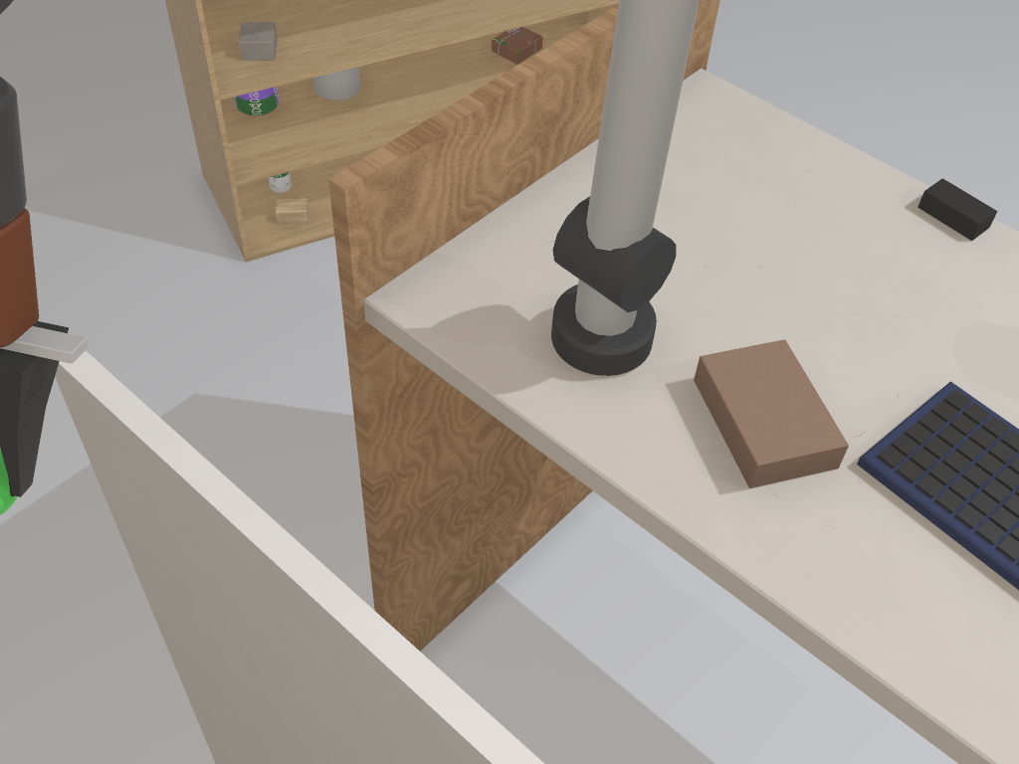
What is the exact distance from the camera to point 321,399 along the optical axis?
195.0 centimetres

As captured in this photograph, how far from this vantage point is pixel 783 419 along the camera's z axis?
3.015 ft

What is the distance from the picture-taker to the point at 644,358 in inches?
38.97

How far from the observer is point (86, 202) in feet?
7.404

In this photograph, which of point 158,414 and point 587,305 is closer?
point 587,305

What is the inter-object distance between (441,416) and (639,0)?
63.9 cm

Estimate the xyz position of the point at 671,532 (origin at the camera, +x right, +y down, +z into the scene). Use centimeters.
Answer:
(12.9, 12.0, 89.2)

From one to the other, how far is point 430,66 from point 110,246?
0.728 metres

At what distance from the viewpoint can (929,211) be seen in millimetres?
1142

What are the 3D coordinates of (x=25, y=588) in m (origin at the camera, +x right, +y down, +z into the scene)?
(-0.731, 0.312, 1.690)

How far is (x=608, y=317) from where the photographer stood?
3.127 feet

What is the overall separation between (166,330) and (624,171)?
139.9cm

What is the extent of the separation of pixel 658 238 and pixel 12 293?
0.535m

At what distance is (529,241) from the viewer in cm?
109.6

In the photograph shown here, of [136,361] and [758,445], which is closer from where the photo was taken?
[758,445]

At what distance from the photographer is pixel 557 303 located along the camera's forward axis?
0.995 meters

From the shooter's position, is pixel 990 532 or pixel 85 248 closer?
pixel 990 532

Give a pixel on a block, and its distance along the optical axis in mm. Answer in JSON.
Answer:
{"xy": [957, 209], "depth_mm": 1117}
